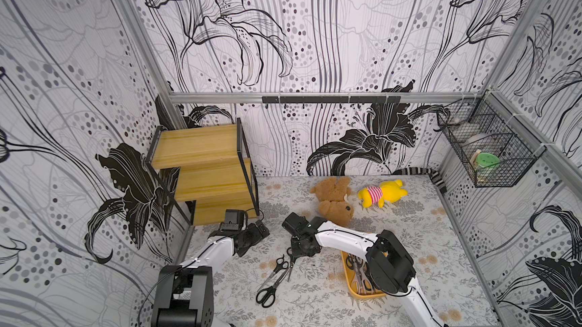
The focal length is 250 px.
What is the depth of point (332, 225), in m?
0.693
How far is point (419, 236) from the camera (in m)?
1.019
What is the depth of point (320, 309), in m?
0.838
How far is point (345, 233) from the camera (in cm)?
64.5
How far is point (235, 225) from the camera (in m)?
0.735
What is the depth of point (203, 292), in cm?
45.5
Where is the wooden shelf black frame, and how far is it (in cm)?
(216, 183), 98.8 cm
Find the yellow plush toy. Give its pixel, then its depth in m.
(368, 196), 1.073 m
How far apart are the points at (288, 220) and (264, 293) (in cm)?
29.6
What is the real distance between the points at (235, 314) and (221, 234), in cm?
33.1
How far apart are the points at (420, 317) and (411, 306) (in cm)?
4.3
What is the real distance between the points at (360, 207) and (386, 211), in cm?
11.8
